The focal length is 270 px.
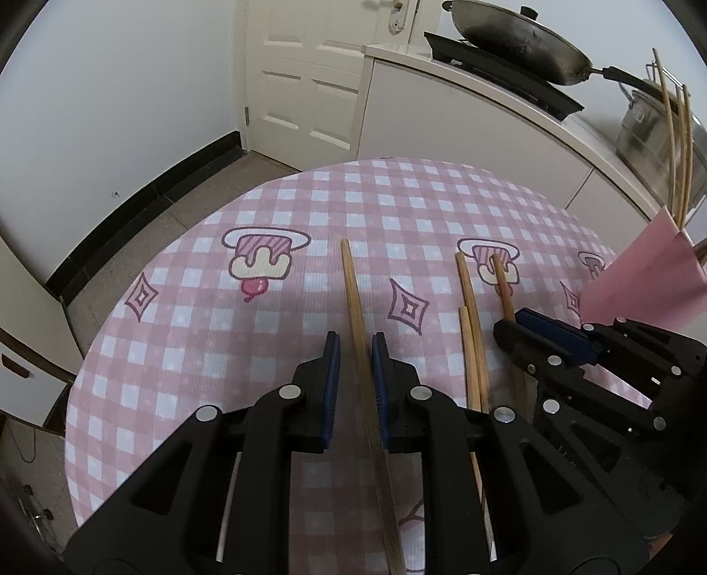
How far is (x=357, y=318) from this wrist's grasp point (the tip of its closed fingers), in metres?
0.01

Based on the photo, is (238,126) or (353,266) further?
(238,126)

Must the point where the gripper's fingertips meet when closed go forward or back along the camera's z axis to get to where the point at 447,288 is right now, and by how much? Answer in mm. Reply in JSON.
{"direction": "forward", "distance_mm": 22}

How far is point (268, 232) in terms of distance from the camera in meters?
0.16

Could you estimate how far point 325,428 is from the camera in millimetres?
68

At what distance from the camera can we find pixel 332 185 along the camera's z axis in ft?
0.63

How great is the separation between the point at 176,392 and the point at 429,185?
22.1cm

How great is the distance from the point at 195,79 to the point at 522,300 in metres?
1.46

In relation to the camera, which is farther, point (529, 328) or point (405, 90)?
point (405, 90)

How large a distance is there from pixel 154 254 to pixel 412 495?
122.5 centimetres

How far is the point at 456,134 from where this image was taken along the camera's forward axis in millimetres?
358

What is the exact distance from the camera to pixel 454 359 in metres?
0.13

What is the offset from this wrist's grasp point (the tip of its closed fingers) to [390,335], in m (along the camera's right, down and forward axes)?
(0.018, -0.004, 0.001)

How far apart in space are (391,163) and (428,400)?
0.20 m

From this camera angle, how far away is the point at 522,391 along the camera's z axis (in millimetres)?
119

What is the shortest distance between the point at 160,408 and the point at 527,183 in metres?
0.47

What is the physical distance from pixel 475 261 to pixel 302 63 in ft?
3.71

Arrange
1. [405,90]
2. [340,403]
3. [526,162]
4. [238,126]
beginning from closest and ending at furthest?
[340,403] → [526,162] → [405,90] → [238,126]

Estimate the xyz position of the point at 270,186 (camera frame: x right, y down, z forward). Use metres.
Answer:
(-0.062, -0.062, 0.183)

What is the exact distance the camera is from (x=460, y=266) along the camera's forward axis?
16.2 centimetres

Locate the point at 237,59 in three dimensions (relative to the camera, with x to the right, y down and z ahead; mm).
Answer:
(-582, -1052, 946)

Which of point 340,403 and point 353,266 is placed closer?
point 340,403

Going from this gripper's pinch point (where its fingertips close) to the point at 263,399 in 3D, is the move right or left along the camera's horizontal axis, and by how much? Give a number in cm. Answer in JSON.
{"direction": "left", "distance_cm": 2.8}

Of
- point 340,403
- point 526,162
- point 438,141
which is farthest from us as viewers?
point 438,141

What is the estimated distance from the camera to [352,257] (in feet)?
0.51

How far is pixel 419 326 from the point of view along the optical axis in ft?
0.45

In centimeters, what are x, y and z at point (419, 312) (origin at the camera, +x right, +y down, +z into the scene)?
(3.4, 2.1, 14.1)
